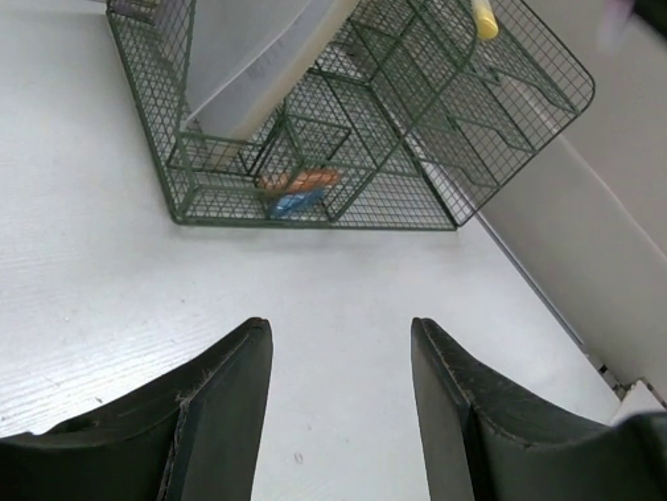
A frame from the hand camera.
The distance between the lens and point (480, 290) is 0.641 metres.
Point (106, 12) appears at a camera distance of 0.580 metres.
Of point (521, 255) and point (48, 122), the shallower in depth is point (48, 122).
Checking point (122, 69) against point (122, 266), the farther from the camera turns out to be point (122, 69).
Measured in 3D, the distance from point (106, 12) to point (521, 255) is 0.642 metres.
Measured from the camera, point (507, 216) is 0.803 metres away.
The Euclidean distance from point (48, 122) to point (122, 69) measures 0.123 metres.
